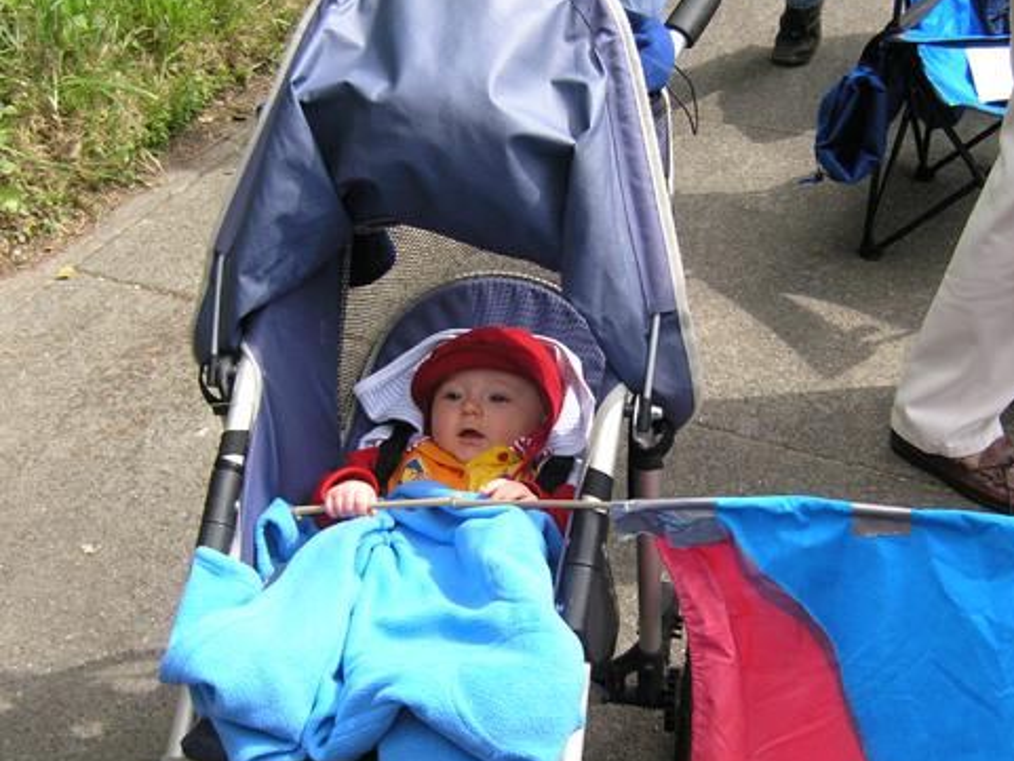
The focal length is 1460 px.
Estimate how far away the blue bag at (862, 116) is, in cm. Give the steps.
Edges: (872, 46), (833, 181)
Physical span ~ 38.5 cm
Apparent span = sqrt((872 - 833)**2 + (181 - 46)**2) = 141 px
Distance = focal length * physical span / apparent span = 1460 * 38.5 / 141 = 398.7 cm
